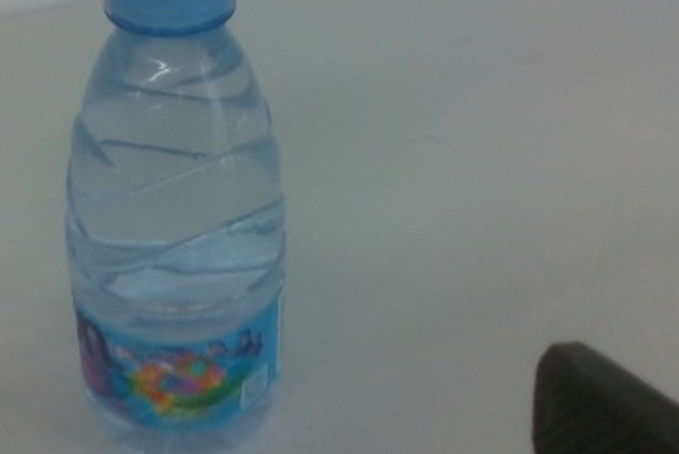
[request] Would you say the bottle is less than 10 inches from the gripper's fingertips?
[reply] Yes
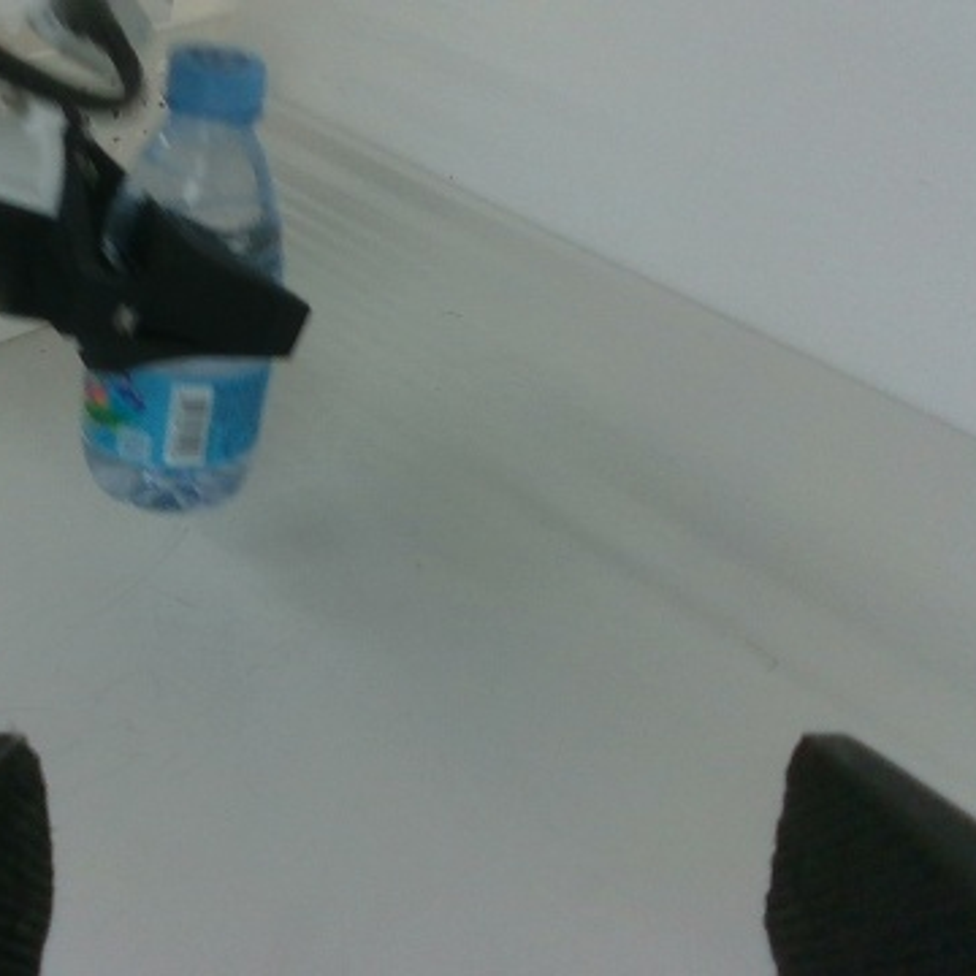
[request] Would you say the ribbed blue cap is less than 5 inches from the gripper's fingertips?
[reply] No
